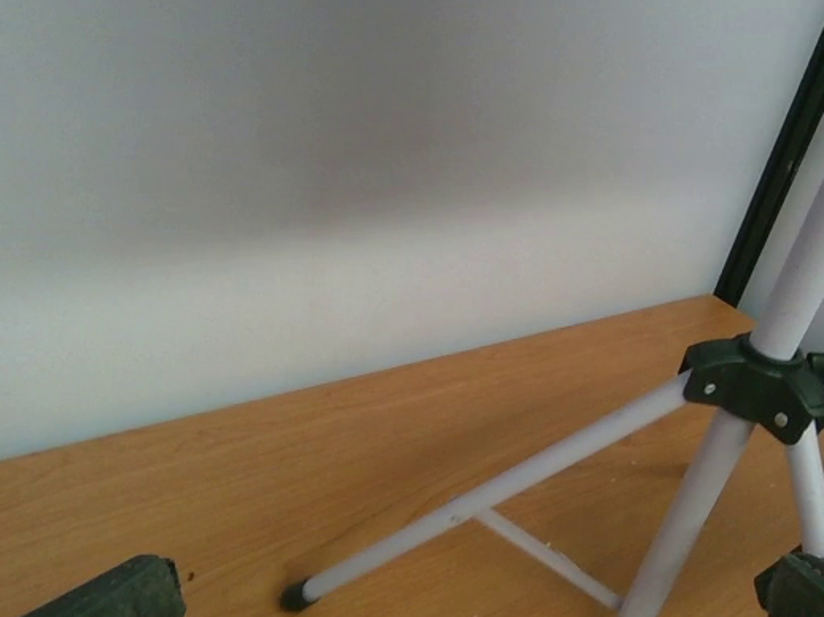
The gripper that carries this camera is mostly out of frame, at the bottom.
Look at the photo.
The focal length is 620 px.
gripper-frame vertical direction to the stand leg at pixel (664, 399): down
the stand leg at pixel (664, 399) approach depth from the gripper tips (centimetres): 18
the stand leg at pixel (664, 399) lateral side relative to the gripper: right
